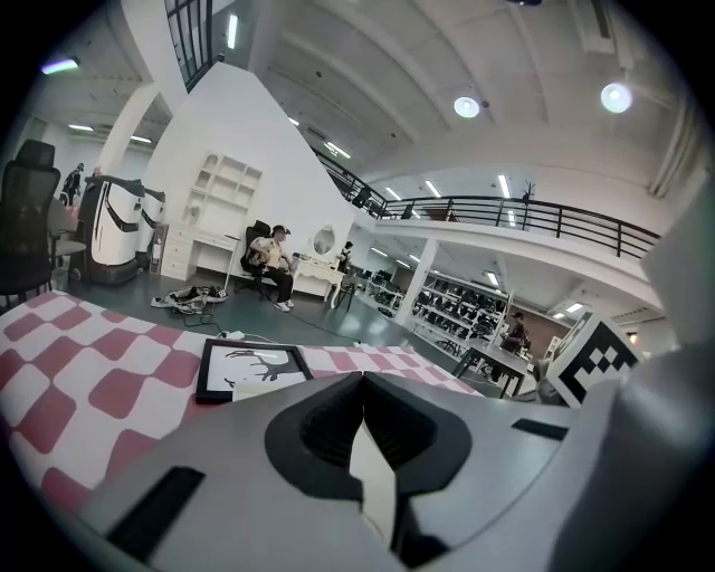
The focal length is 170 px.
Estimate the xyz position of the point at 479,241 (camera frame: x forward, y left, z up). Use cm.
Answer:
(290.5, -236.6, 93.5)

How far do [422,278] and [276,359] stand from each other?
3841mm

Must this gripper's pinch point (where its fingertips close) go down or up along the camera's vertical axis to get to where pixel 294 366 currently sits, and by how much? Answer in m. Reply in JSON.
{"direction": "down", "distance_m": 0.110}

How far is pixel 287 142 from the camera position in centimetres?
218.1

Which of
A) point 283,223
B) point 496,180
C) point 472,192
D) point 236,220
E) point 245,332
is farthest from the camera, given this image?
point 472,192

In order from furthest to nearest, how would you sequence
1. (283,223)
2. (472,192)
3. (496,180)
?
(472,192) → (496,180) → (283,223)

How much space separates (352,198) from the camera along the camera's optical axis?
4906 millimetres

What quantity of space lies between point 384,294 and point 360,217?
3681 millimetres

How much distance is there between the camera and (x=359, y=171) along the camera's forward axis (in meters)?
6.67

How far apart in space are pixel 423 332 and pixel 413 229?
8.805ft

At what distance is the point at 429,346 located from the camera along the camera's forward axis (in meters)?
3.35

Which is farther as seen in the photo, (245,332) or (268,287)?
(268,287)

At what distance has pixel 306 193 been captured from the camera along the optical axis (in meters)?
2.70

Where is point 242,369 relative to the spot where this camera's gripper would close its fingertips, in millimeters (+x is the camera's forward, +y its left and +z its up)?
(141, 217, -90)

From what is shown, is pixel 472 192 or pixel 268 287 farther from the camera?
pixel 472 192

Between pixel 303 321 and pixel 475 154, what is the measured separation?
558.9 cm

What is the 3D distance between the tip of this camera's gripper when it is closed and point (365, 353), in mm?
444

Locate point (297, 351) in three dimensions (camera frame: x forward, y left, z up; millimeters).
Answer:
(372, 147, -147)

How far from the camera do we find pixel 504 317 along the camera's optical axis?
242.4 centimetres

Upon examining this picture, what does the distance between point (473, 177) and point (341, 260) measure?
5.04 m

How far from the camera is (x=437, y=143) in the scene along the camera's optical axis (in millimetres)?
3981

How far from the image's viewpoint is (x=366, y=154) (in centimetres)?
578.4

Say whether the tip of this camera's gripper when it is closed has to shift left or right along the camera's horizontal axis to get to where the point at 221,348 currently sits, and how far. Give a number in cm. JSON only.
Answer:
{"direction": "left", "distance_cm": 27.9}

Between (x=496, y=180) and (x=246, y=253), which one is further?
(x=496, y=180)

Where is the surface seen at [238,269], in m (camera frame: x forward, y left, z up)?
(2.420, 1.985, 0.312)

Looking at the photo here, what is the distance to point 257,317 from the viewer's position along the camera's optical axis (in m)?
1.78

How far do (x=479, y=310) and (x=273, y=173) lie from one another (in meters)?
4.36
